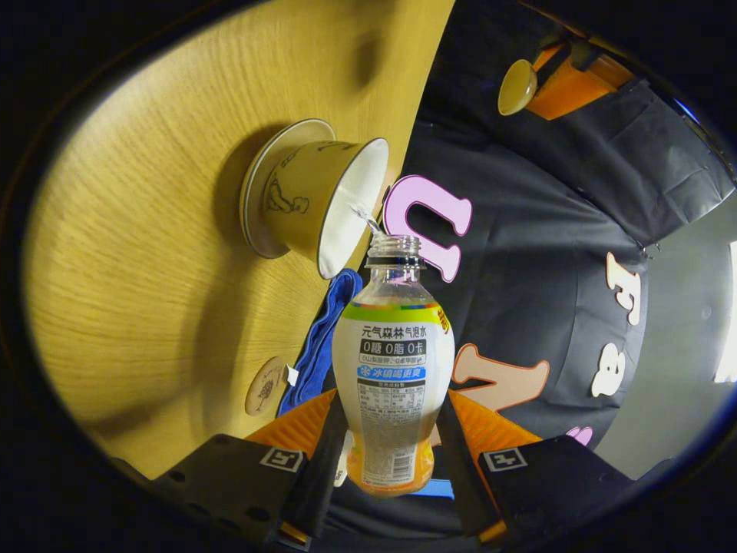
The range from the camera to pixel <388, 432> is 9.5 cm.
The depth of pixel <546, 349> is 57.6 cm.
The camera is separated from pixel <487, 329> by 61.6 cm.
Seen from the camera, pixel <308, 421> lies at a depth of 9.4 cm.
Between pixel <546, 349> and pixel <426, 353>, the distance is 74.0 cm.
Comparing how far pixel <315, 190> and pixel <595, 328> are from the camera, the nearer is pixel <315, 190>.
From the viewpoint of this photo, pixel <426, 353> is 9.4 cm away.
